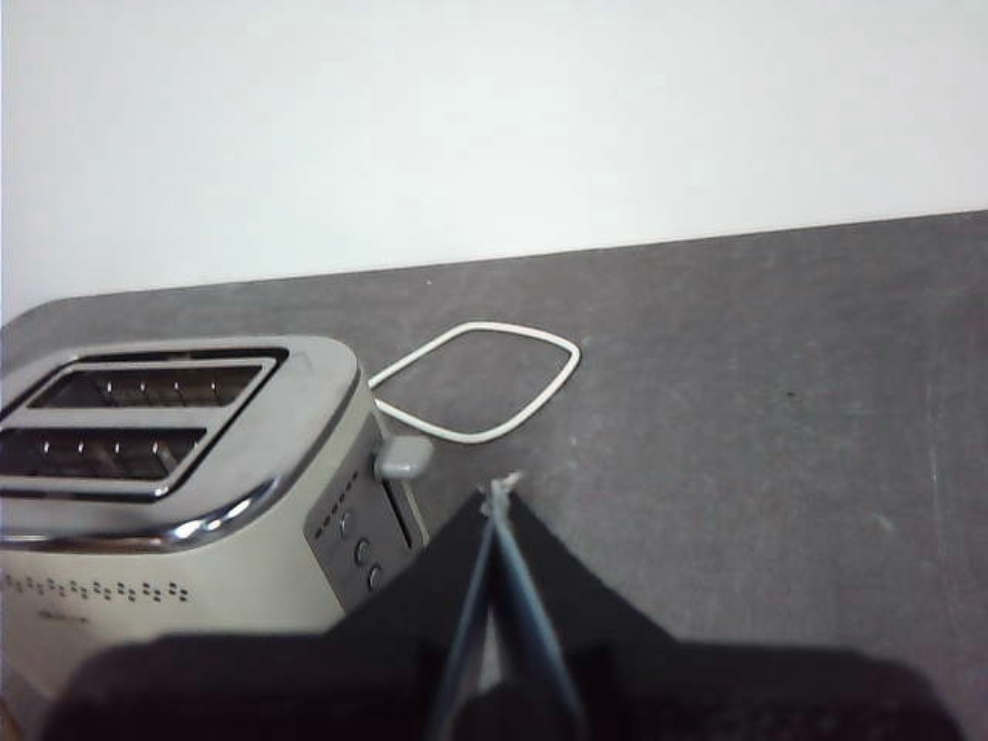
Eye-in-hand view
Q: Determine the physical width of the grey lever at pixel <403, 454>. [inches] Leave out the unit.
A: 1.1
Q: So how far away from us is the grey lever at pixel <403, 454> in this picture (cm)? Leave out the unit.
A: 36.4
